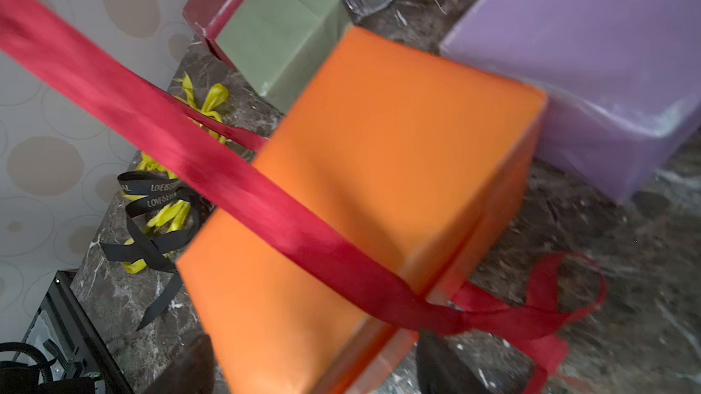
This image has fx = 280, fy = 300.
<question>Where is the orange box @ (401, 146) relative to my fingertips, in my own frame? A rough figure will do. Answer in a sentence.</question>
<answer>Move 38 millimetres to the right, 46 millimetres up and 59 millimetres forward.</answer>
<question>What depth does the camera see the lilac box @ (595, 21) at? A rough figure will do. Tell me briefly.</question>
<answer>Roughly 160 millimetres from the viewpoint.</answer>
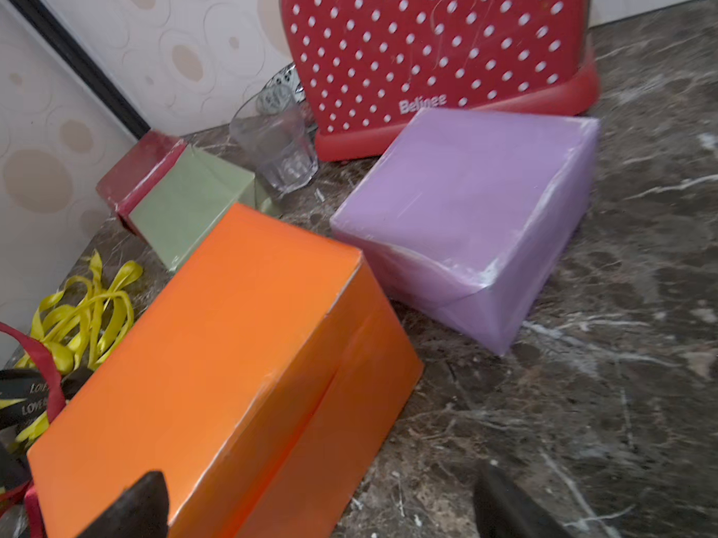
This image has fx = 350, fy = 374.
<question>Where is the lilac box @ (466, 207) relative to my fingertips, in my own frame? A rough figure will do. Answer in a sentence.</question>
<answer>Move 91 millimetres to the right, 31 millimetres up and 157 millimetres forward.</answer>
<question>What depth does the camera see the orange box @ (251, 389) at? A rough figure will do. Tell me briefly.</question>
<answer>Roughly 145 millimetres from the viewpoint.</answer>
